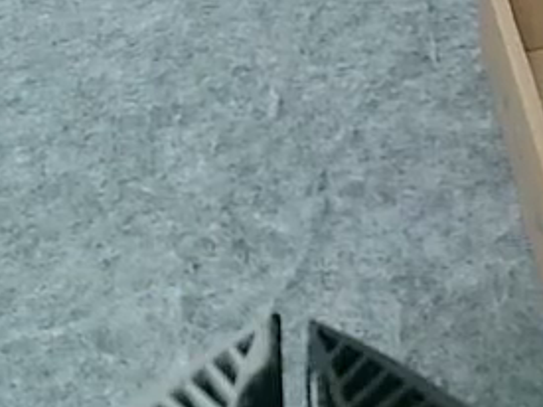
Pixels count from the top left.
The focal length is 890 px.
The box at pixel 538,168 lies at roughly 24.4 cm from the camera.
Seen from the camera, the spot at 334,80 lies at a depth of 35.3 cm.
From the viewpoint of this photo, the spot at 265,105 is 35.2 cm away.
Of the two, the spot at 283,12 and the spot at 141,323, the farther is the spot at 283,12.
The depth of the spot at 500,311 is 27.3 cm.
